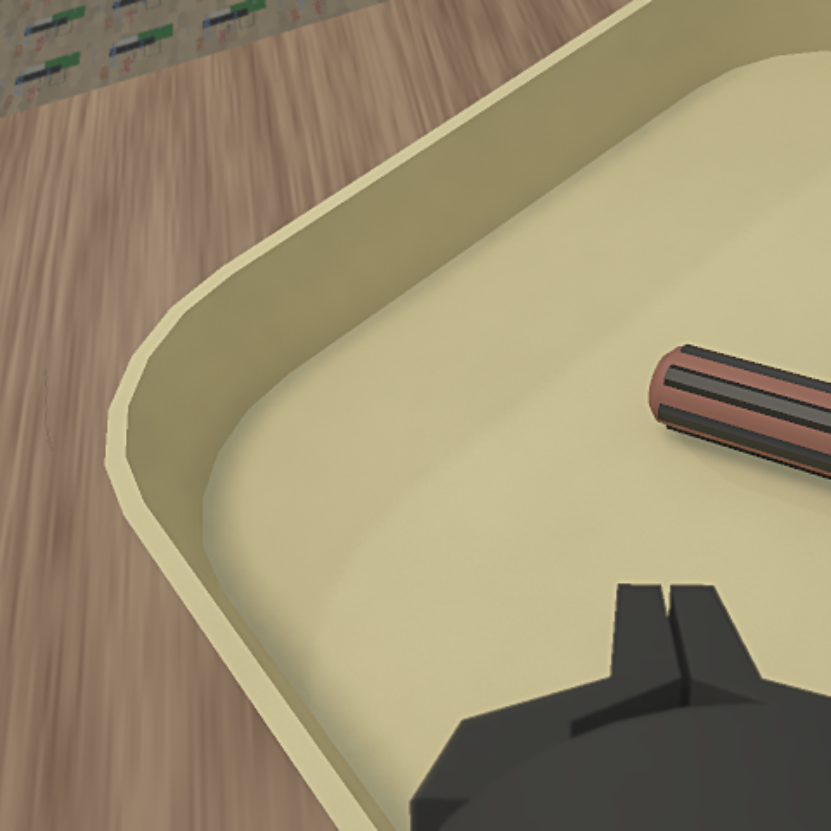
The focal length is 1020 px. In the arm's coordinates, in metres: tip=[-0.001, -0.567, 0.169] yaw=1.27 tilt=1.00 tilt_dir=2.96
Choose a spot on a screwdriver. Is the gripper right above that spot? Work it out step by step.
Screwdriver: pixel (828, 430)
Where the gripper would land if it went straight down: below the image
Error right in the image ~ 0.040 m
Error up in the image ~ 0.104 m
Image right, in the arm's axes = (cos(yaw), sin(yaw)) = (cos(1.27), sin(1.27)) = (0.296, 0.955)
Image up, in the arm's axes = (-sin(yaw), cos(yaw)) = (-0.955, 0.296)
Move = error right * image right + error up * image up = 0.040 * (0.296, 0.955) + 0.104 * (-0.955, 0.296) = (-0.087, 0.069) m
Goal = tip + move = (-0.001, -0.567) + (-0.087, 0.069) = (-0.088, -0.498) m
Distance to move = sqrt((-0.087)**2 + 0.069**2) = 0.111 m
Lined up (within 0.02 m)? 0.111 >= 0.02, so no
